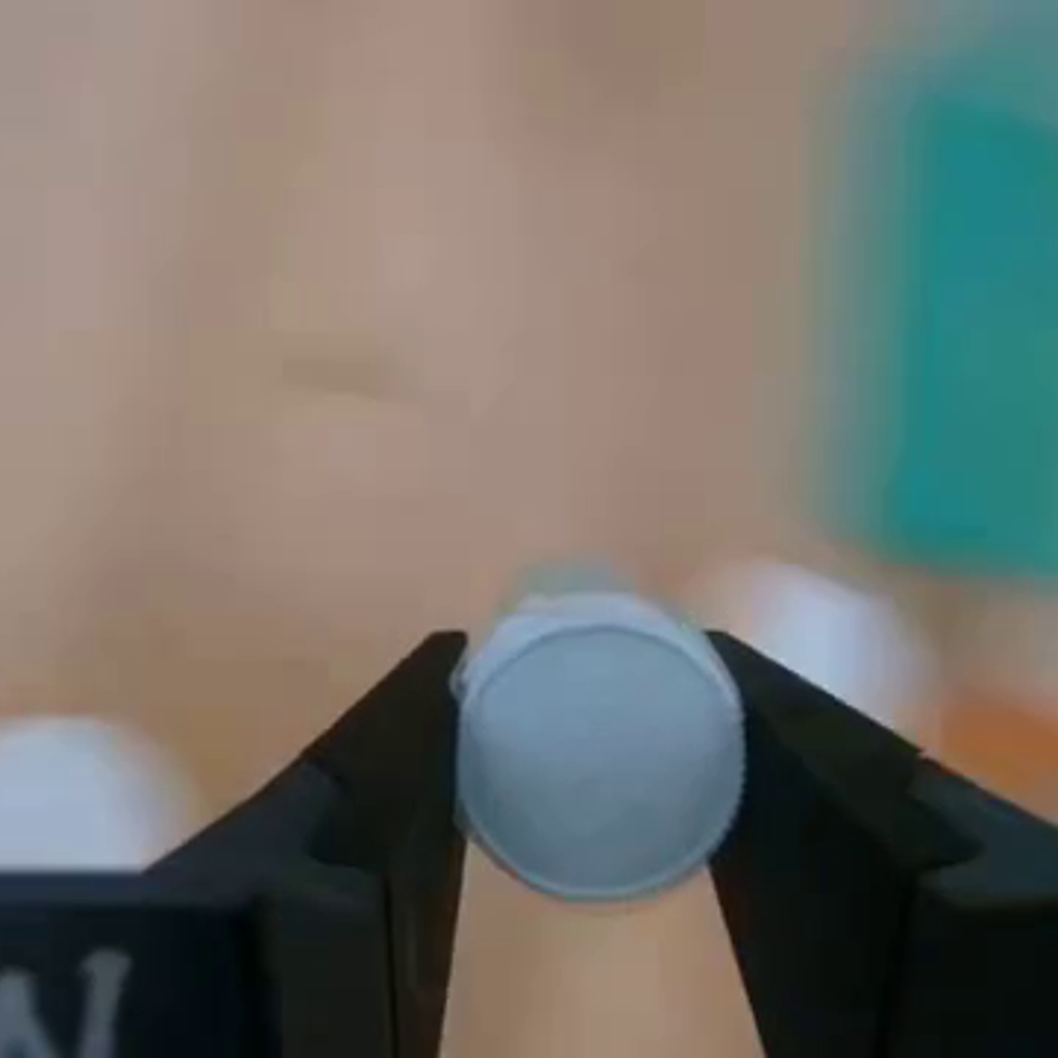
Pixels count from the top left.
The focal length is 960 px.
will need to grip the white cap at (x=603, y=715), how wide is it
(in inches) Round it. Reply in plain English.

The white cap at (x=603, y=715) is roughly 1 in across.

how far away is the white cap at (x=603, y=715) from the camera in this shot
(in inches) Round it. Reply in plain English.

From the lens, the white cap at (x=603, y=715) is about 3 in away.

